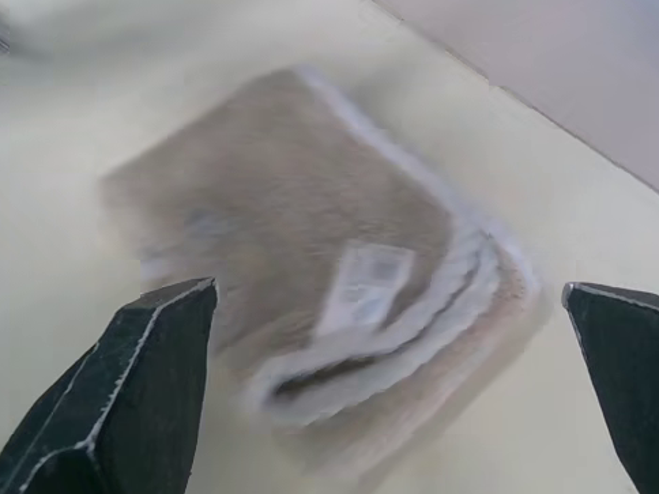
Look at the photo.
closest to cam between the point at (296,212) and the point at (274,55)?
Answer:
The point at (296,212).
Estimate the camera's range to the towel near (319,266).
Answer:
22.1 cm.
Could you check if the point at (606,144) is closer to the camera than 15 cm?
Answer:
Nope.
